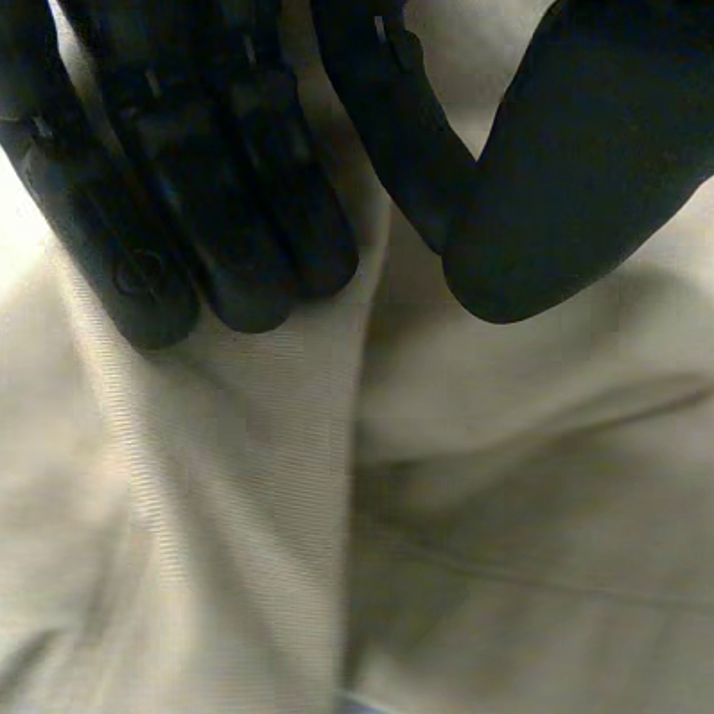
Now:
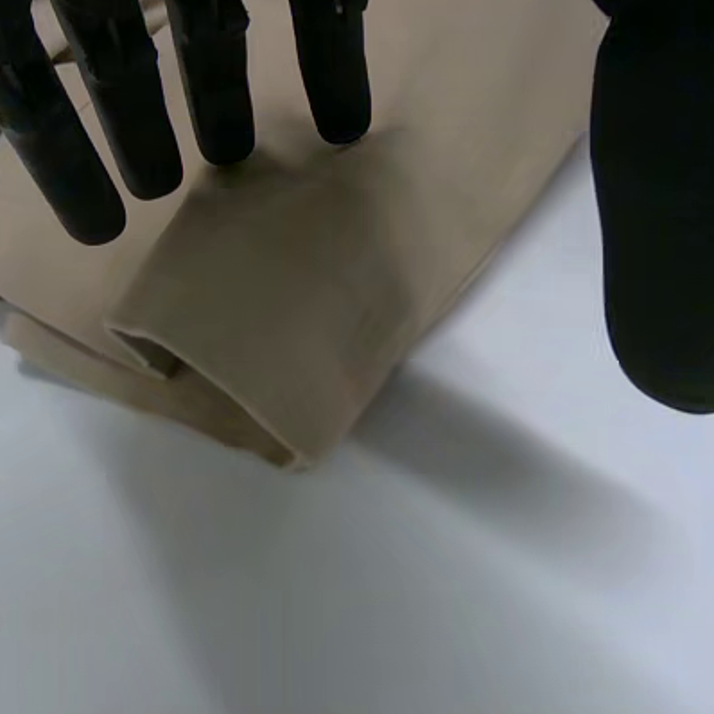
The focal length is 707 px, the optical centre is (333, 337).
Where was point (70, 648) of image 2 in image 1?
out of view
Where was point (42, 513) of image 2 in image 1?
out of view
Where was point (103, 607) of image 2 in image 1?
out of view
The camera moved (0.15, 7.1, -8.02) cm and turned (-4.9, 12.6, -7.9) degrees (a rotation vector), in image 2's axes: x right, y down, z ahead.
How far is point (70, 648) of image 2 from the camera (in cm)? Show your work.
In image 1: out of view, so can't triangulate
Estimated depth ~ 15.7 cm
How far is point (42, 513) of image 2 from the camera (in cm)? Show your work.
In image 1: out of view, so can't triangulate
Estimated depth ~ 17.7 cm
